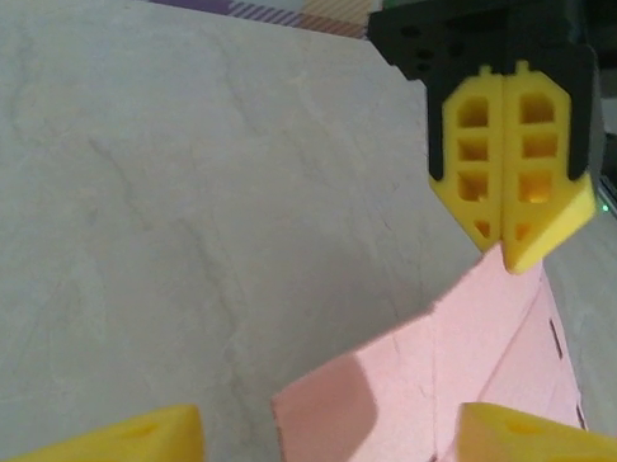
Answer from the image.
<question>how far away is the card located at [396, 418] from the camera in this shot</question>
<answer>Maybe 10.0 centimeters.</answer>
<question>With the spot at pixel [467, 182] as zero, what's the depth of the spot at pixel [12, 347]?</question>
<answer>Roughly 8.0 centimeters farther from the camera.</answer>
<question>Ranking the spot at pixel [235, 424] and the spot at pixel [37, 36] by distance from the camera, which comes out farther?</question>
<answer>Farther: the spot at pixel [37, 36]</answer>
